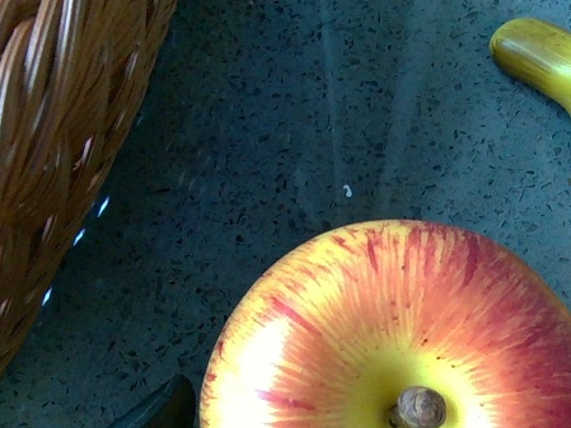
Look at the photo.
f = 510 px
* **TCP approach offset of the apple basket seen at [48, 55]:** 6 mm.
